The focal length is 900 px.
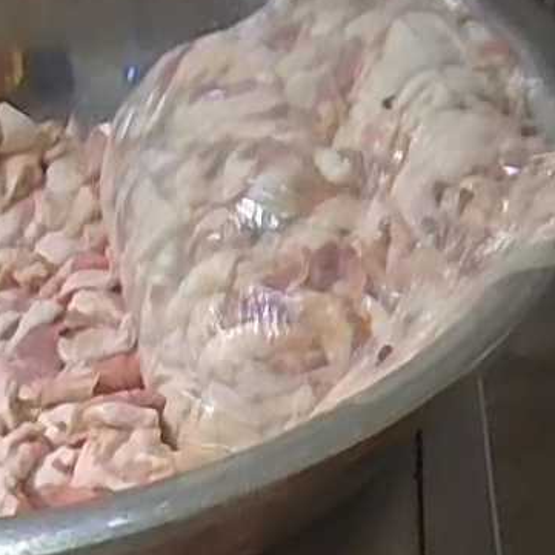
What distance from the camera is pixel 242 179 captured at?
62.5 centimetres

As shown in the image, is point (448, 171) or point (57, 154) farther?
point (57, 154)

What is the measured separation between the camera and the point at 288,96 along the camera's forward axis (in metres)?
0.69

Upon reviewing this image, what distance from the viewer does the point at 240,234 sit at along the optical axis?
611 mm

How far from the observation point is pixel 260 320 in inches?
22.56

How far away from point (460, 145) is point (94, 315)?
1.090 ft

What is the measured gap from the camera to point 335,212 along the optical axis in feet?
2.00

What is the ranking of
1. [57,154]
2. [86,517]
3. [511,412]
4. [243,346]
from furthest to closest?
[511,412] > [57,154] > [243,346] > [86,517]

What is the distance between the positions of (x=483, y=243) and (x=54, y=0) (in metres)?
0.49

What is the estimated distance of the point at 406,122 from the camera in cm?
61.5

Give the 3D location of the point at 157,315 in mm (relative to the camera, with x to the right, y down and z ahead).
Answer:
(-83, 27, 636)

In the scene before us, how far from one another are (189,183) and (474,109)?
211 mm

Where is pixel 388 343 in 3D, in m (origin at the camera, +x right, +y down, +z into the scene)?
(0.068, 0.040, 0.543)

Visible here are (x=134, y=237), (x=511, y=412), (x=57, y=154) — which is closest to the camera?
(x=134, y=237)

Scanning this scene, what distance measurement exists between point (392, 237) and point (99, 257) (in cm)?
34.0

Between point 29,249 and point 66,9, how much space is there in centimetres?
21.6

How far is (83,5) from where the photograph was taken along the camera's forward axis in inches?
32.27

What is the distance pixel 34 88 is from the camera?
2.991ft

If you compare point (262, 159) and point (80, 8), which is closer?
point (262, 159)

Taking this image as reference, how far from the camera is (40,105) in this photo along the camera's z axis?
3.029 feet

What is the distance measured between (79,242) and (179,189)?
8.11 inches

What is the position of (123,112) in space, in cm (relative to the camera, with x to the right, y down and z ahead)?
(-13.3, -14.3, 80.2)

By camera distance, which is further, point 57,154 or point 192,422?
point 57,154
